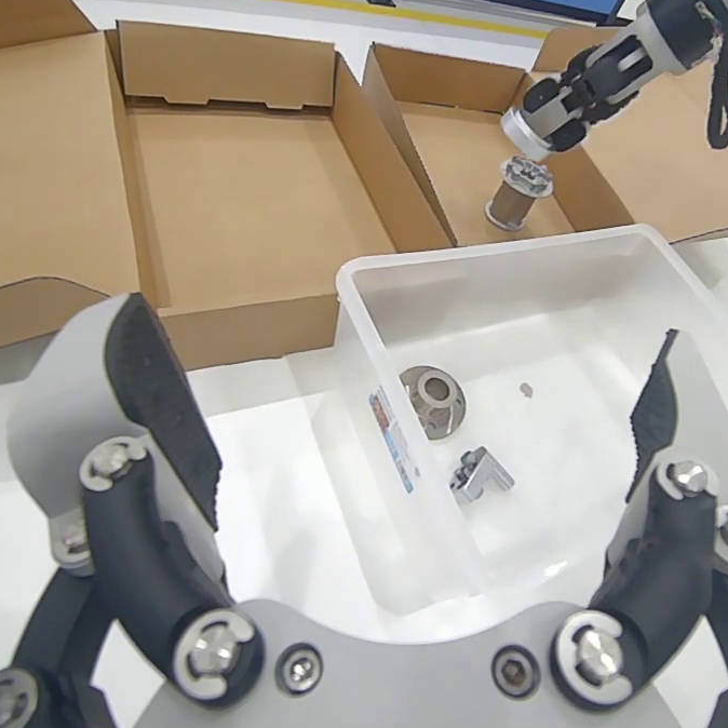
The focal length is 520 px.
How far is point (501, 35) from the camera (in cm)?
190.9
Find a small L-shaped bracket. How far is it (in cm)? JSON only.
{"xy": [483, 475], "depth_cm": 35.0}
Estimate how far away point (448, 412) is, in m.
0.374
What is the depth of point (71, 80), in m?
0.407
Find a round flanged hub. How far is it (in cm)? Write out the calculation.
Pixel: (435, 398)
Edges: (422, 366), (453, 432)
Size in the image = sqrt((453 - 422)^2 + (432 - 366)^2) = 73 px
Real size: about 5.2 cm
Depth = focal length * real size / size in the image = 520 * 5.2 / 73 = 37.0 cm
